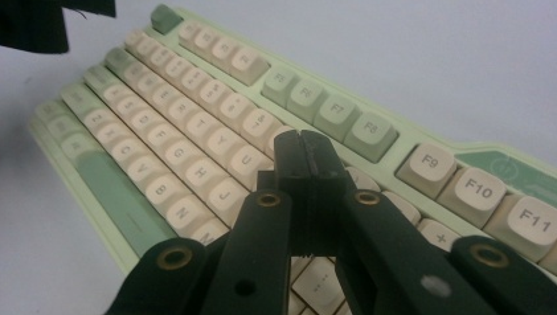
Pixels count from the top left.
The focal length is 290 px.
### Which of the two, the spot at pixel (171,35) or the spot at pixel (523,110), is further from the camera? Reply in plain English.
Between the spot at pixel (523,110) and the spot at pixel (171,35), the one that lies farther from the camera is the spot at pixel (171,35).

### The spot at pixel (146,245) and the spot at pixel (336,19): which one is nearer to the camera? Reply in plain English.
Of the spot at pixel (146,245) and the spot at pixel (336,19), the shallower in depth is the spot at pixel (146,245).

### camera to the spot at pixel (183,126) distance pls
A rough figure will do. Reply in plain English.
Measured from the camera, the spot at pixel (183,126) is 160 mm away.

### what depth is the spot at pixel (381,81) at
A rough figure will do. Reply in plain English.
The camera sees the spot at pixel (381,81) at a depth of 192 mm.

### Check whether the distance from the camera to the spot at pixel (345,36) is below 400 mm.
yes

